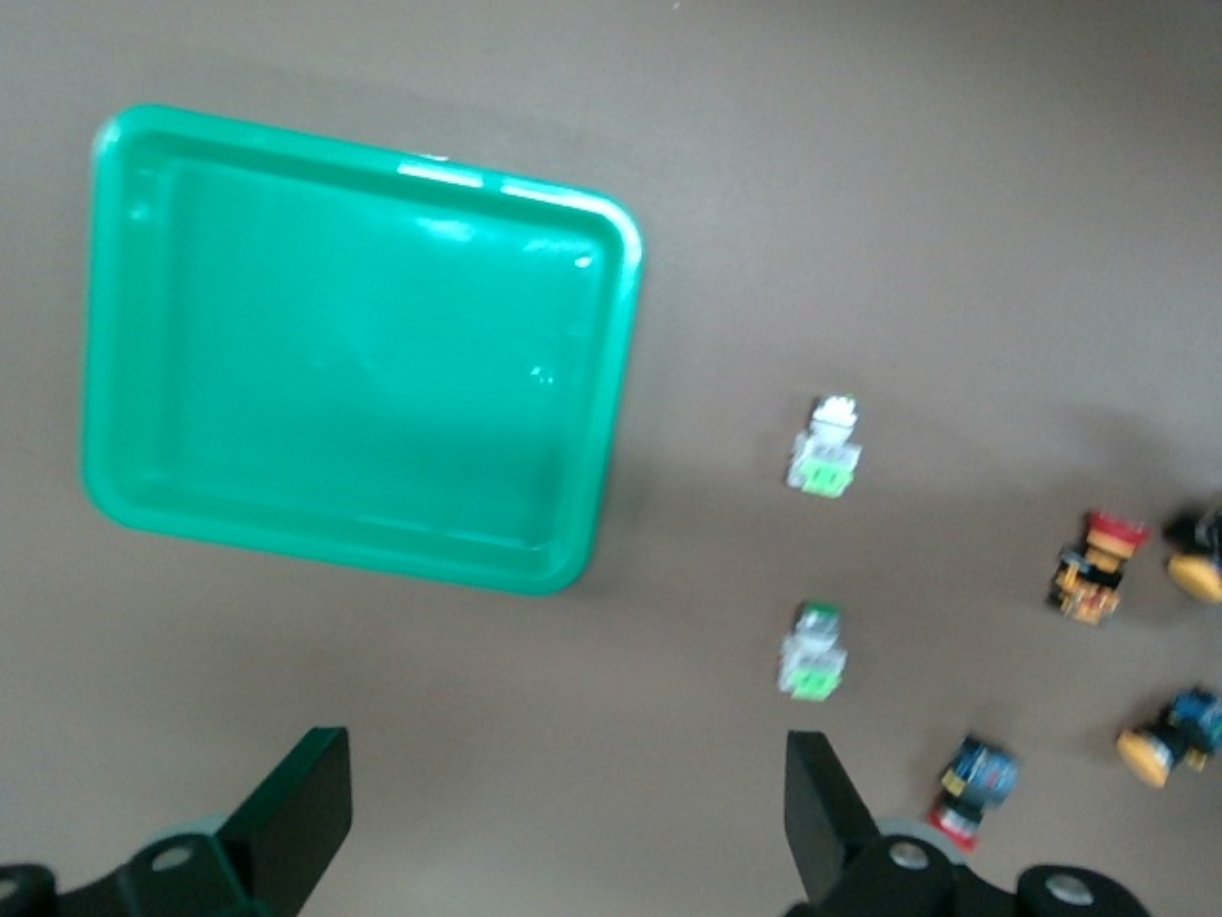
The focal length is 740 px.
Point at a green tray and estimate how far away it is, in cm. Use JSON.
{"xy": [358, 348], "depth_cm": 49.1}
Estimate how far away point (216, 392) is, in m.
0.496
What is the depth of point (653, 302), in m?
0.491
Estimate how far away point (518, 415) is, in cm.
50.3
